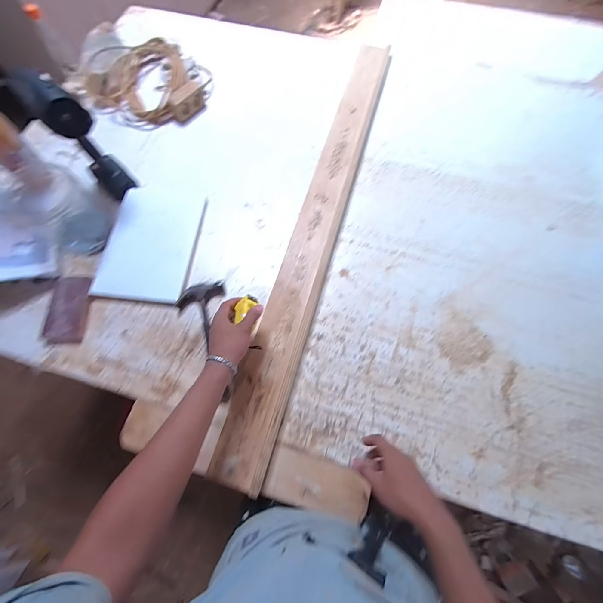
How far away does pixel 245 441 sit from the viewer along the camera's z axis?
569mm

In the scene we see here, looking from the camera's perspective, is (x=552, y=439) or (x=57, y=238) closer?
(x=552, y=439)

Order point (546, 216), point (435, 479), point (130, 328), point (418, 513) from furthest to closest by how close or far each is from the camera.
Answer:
point (546, 216) → point (130, 328) → point (435, 479) → point (418, 513)

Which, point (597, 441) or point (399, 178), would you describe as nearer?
point (597, 441)

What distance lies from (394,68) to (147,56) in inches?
33.12

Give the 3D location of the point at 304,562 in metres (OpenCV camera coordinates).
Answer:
(0.004, 0.300, 0.337)

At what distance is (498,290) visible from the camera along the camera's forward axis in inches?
27.40

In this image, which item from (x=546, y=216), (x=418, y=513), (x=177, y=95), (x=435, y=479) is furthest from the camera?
(x=177, y=95)

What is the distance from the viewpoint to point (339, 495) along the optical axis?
0.551m

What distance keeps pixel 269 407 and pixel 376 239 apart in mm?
478

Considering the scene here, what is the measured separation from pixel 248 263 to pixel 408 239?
1.347 feet

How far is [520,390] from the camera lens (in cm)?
61.6

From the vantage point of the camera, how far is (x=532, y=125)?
88.7 centimetres

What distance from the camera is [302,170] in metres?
0.813

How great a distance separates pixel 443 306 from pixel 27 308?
3.205ft

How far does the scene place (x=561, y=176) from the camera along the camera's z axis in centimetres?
80.2

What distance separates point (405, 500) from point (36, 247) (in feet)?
3.102

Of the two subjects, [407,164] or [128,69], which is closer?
[407,164]

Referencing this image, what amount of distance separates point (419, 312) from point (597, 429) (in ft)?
1.322

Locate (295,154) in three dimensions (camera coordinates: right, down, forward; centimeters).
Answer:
(-1.8, -42.3, 84.3)

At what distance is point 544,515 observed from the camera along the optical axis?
54.5cm

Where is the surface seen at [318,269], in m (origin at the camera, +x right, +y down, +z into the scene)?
(0.040, -0.073, 0.681)

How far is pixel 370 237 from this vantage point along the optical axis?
75.2 cm
